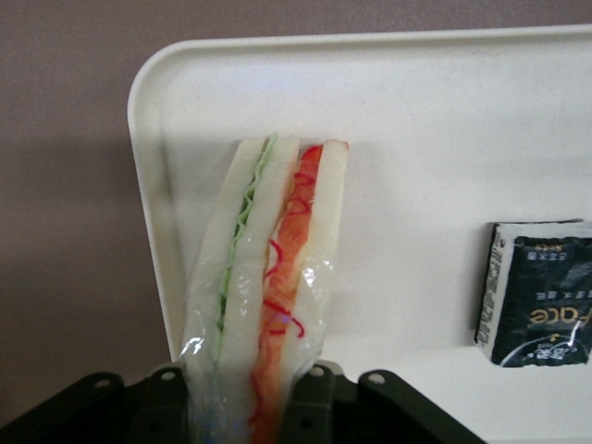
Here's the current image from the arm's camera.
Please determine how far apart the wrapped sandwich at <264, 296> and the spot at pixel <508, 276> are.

13.3cm.

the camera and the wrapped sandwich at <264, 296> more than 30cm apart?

No.

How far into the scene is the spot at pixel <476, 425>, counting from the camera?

23.7cm.

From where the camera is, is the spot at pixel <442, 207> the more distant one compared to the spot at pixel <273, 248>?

Yes.

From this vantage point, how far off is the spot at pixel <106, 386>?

10.9cm.

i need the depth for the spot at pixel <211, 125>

17.6cm.

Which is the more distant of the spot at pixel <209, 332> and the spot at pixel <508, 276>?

The spot at pixel <508, 276>.

